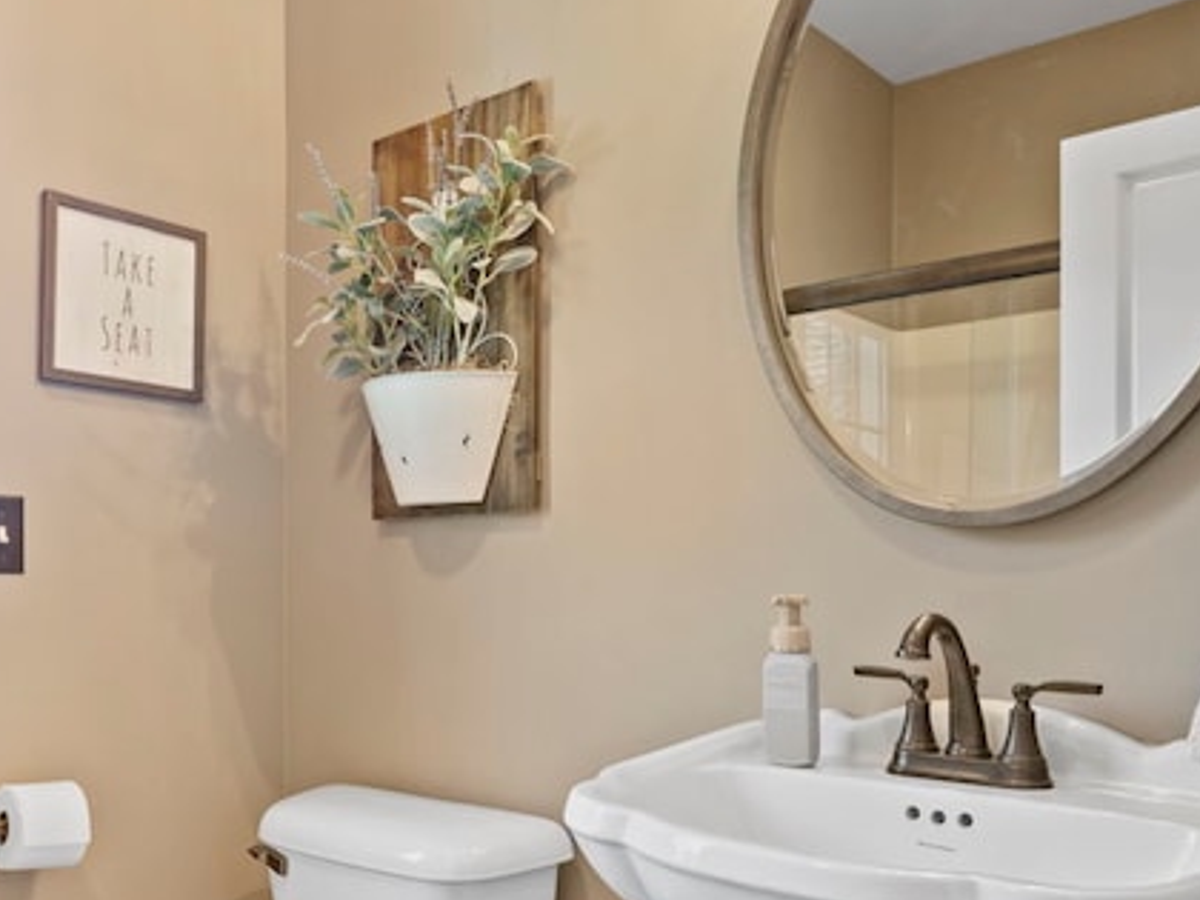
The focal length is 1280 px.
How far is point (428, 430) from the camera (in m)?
1.806
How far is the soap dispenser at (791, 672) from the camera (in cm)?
140.0
